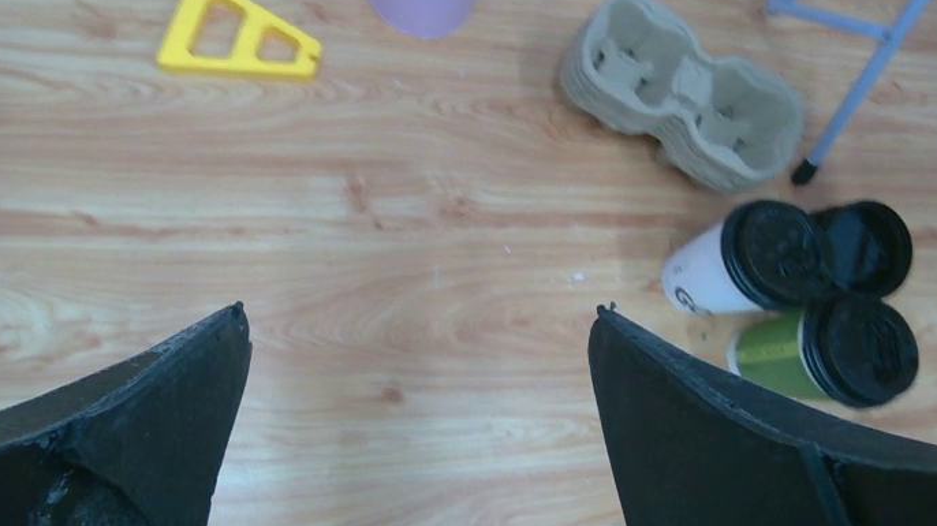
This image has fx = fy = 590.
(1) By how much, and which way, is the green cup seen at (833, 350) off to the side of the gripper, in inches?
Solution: For the fingers to line up with the green cup seen at (833, 350), the hand should shift 11.9in to the right.
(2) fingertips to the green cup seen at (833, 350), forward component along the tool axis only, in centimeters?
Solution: The forward offset of the green cup seen at (833, 350) from the gripper's fingertips along the gripper's pointing direction is 13.4cm.
